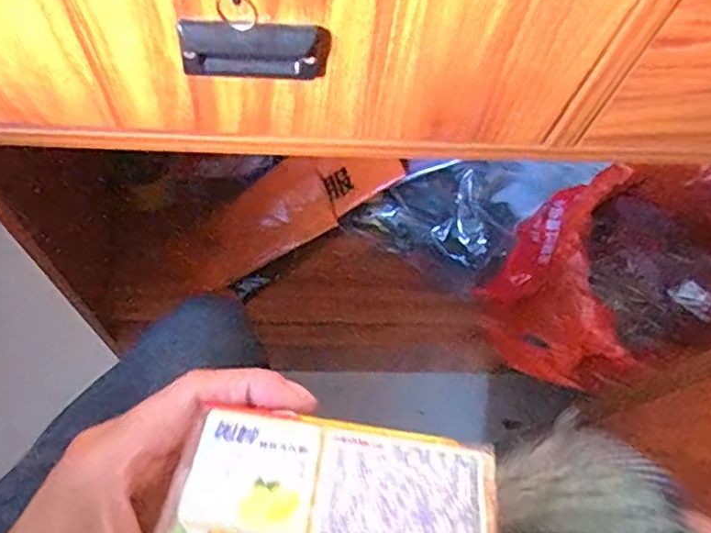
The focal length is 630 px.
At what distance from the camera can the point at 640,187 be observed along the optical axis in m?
0.75

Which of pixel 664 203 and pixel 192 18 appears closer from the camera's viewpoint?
pixel 192 18

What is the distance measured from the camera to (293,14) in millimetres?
339

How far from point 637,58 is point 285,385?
29.3cm

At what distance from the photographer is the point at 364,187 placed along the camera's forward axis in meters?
0.85

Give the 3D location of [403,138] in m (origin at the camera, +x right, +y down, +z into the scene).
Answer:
(0.032, -0.089, 0.441)

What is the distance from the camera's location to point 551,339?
676 mm

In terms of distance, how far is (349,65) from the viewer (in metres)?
0.38

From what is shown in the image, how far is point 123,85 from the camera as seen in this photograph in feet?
1.25

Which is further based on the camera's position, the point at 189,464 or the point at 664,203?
the point at 664,203

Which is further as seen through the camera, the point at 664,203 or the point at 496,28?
the point at 664,203

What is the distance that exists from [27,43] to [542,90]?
31.6cm

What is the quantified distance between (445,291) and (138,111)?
23.65 inches

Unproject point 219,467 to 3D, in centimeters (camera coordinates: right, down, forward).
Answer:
(-4.8, 7.0, 21.6)

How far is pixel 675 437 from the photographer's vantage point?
52.3cm

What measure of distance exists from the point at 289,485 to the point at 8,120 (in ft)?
1.09

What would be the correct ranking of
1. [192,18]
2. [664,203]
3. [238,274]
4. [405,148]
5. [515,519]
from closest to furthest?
[515,519] → [192,18] → [405,148] → [664,203] → [238,274]

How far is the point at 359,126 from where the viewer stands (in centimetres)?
43.1

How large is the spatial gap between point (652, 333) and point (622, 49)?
461mm

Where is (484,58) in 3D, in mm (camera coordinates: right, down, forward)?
(75, -123, 379)

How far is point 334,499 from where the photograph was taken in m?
0.21

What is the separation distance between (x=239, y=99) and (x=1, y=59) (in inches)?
5.70

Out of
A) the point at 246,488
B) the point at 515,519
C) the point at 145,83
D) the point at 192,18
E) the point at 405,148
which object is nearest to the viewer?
the point at 246,488
